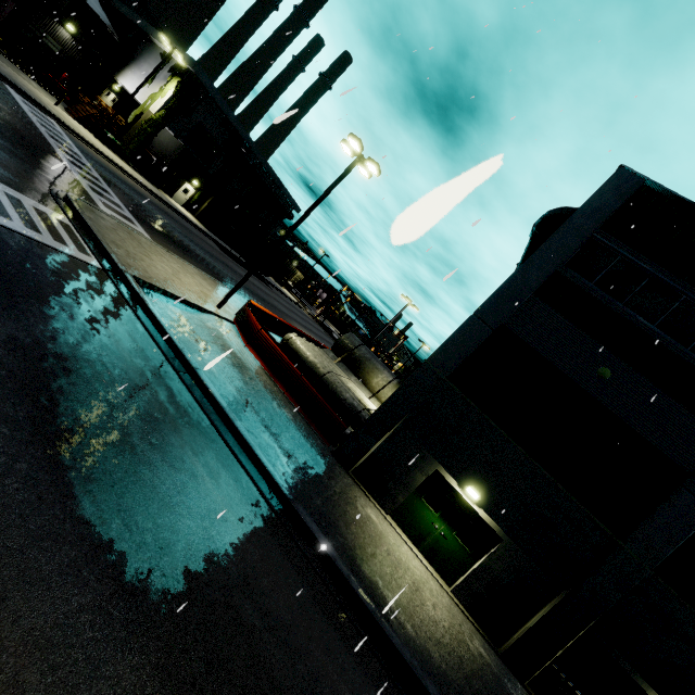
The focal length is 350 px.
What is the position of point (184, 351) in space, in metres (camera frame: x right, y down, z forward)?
(-4.70, 0.11, 10.00)

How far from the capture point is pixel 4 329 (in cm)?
594

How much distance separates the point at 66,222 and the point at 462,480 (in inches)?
631

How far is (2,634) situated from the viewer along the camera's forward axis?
10.3 ft

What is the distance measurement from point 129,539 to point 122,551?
21 centimetres

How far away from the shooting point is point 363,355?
22000 millimetres

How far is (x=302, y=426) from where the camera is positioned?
13.4 meters

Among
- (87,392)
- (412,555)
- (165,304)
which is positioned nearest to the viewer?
(87,392)

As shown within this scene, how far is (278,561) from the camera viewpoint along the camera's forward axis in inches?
262

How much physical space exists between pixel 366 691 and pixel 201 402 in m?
6.76

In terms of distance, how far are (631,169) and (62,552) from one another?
1813cm

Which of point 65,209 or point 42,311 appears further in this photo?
point 65,209

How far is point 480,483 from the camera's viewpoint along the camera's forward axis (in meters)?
12.0

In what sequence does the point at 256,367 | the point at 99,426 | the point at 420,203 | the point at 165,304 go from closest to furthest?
1. the point at 420,203
2. the point at 99,426
3. the point at 165,304
4. the point at 256,367

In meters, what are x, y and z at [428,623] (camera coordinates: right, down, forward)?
(2.20, 7.51, 9.45)

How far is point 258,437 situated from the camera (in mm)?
10594

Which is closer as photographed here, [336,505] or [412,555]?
[336,505]

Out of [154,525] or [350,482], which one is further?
[350,482]

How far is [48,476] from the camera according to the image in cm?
457

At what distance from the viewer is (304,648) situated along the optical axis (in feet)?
18.2

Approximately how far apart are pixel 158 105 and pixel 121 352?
33.0m

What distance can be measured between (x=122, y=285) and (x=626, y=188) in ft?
57.3

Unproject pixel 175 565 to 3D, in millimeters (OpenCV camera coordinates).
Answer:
(-2463, 3116, 4973)
